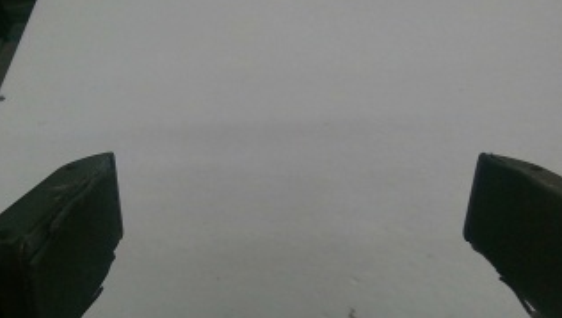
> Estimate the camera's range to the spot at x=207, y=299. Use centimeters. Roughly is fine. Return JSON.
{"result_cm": 13}
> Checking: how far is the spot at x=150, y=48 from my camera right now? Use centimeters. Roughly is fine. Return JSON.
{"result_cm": 21}
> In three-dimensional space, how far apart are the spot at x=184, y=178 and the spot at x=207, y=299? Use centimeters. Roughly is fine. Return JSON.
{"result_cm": 5}
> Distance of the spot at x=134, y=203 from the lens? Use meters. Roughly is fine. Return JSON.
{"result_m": 0.15}
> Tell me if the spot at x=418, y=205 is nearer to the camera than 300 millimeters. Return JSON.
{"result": true}
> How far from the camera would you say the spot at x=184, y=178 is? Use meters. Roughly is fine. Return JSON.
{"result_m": 0.16}
